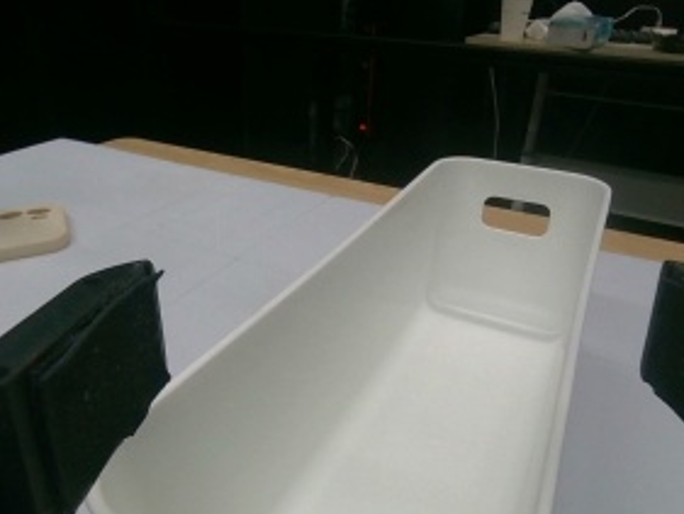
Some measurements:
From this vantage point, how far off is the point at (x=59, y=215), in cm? roughly 44.8 cm
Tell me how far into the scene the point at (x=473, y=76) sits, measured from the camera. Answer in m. roughly 1.746 m
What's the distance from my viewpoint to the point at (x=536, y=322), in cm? roughly 32.9 cm
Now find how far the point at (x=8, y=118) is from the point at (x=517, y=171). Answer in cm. roughly 141.8 cm
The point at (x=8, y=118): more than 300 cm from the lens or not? no
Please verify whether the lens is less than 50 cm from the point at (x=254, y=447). yes
